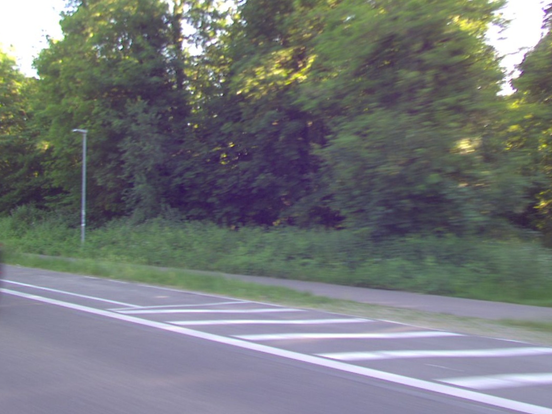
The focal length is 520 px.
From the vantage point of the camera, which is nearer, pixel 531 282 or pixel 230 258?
pixel 531 282

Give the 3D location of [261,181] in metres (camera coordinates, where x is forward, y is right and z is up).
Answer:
(22.30, -0.64, 1.05)

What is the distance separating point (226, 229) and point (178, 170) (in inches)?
267

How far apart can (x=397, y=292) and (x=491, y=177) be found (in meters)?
3.93

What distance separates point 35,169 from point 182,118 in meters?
13.0

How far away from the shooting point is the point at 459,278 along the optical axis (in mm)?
12006

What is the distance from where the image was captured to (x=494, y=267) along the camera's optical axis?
12.4m

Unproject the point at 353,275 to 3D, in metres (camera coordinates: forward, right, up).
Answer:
(13.34, 1.98, -1.69)

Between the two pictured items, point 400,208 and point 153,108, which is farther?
point 153,108

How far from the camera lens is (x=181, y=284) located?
1195 cm

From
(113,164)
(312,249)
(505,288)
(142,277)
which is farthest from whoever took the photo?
(113,164)

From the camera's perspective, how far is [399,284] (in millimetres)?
12335

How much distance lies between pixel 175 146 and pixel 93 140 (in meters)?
4.19

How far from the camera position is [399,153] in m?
15.1

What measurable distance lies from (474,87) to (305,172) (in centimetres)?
1048

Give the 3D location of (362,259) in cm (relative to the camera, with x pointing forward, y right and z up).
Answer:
(1395, 231, -134)

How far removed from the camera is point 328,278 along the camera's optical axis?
533 inches

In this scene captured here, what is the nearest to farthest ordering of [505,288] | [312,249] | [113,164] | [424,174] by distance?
[505,288], [424,174], [312,249], [113,164]

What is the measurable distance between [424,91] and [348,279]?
5.74 m

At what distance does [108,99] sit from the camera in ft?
98.9

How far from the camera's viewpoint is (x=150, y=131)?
26.5 meters

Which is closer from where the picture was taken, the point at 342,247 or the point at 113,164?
the point at 342,247

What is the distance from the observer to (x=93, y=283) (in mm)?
12714
